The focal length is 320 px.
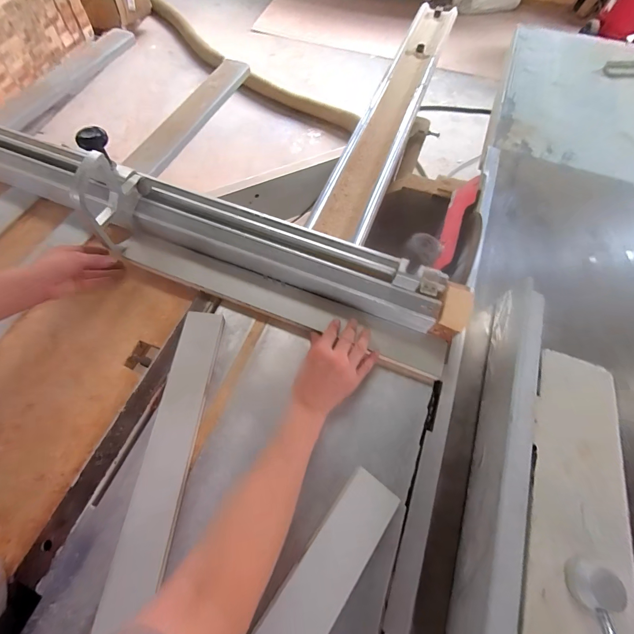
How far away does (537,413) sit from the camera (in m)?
0.470

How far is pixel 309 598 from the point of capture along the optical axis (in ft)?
1.249

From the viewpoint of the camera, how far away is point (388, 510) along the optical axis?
0.424m

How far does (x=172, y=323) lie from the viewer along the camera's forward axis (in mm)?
557

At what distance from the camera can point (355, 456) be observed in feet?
1.541

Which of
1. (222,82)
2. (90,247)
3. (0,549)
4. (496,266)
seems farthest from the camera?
(222,82)

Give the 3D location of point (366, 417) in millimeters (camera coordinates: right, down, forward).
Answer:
(73, 149, 494)

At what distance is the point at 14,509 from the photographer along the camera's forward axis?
42.2 cm

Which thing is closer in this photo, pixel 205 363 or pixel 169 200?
pixel 205 363

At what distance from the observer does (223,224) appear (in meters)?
0.561

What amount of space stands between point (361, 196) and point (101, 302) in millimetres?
650

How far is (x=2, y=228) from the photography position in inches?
25.36

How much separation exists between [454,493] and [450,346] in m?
0.216

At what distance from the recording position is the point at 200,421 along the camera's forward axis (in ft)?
1.569

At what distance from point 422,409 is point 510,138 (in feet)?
2.536

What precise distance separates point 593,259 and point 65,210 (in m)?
1.123

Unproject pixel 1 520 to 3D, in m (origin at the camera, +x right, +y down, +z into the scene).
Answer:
(-0.422, 0.271, 0.412)

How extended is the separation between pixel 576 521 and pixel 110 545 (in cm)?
57.7

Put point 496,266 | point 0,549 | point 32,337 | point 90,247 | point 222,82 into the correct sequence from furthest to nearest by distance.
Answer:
1. point 222,82
2. point 496,266
3. point 90,247
4. point 32,337
5. point 0,549

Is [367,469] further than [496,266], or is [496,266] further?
[496,266]

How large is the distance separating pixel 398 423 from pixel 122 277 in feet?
1.800

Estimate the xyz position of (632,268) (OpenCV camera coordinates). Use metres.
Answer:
(0.642, -0.100, 0.700)
